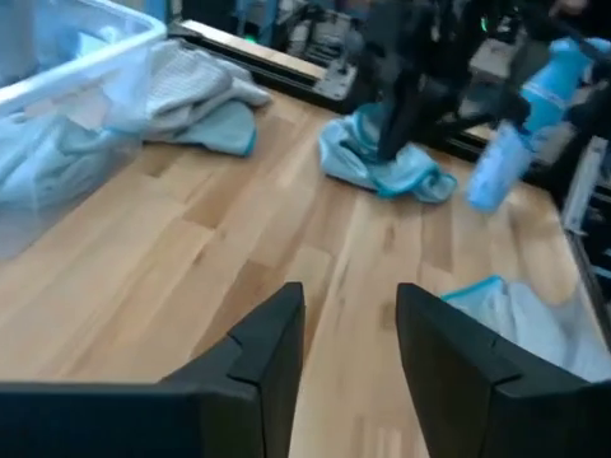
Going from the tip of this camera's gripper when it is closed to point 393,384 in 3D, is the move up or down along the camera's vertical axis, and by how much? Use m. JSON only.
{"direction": "down", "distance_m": 0.113}

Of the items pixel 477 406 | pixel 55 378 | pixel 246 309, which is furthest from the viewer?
pixel 246 309

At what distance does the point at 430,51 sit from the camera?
0.34 meters

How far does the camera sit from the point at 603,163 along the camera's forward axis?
64.4 cm

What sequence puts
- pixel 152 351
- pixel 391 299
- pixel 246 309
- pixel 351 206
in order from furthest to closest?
pixel 351 206 → pixel 391 299 → pixel 246 309 → pixel 152 351

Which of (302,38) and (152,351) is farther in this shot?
(302,38)

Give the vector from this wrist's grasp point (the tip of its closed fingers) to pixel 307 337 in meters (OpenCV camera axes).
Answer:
(-0.012, 0.076, 0.255)

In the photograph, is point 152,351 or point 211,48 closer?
point 152,351

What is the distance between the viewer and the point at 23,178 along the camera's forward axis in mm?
334

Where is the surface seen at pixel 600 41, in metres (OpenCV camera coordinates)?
(0.341, -0.217, 0.463)

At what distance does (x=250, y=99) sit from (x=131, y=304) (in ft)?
1.22

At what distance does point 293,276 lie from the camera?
413mm

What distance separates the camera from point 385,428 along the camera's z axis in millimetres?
318

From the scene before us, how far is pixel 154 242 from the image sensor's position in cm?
40.2

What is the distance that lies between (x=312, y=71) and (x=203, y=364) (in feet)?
2.60

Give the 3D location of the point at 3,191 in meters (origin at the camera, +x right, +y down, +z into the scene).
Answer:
(-0.237, -0.029, 0.327)

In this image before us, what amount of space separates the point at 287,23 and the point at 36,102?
7.494ft

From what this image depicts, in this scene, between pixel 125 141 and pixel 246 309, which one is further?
pixel 125 141

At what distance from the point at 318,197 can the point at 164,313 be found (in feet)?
0.80

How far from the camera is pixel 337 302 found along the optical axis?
1.319 ft

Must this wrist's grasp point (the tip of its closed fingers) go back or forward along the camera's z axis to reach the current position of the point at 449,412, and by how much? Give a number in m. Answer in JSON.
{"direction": "back", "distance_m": 0.037}

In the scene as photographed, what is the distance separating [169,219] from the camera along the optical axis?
0.43m

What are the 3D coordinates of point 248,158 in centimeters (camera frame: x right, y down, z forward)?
(-7.4, -9.3, 54.7)

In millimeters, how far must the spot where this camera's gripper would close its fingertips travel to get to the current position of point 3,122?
286

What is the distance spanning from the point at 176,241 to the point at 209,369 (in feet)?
1.20

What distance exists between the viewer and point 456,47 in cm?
33.5

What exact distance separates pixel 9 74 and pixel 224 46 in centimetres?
39.1
